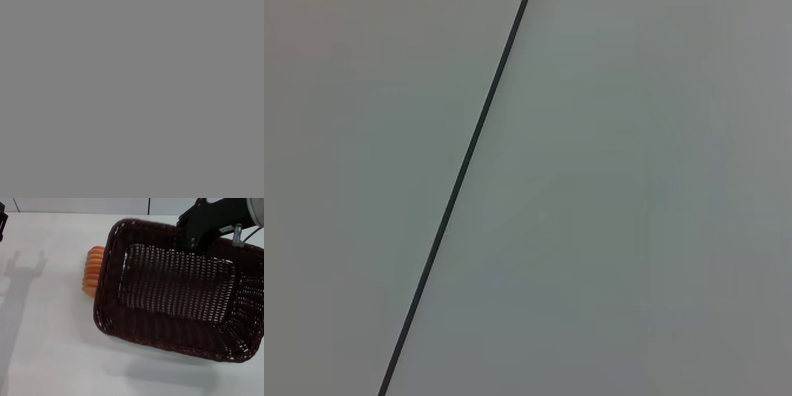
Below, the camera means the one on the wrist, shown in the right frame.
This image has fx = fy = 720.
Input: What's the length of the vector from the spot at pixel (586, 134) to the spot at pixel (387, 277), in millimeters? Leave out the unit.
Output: 154
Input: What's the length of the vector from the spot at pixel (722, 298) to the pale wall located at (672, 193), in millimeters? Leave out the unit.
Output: 69
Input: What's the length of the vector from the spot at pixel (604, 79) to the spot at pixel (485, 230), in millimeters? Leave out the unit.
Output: 126
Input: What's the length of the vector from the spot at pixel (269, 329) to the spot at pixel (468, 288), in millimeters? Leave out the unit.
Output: 117
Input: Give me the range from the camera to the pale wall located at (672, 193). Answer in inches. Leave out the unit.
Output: 17.9
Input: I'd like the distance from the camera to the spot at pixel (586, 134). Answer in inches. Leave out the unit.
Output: 18.1
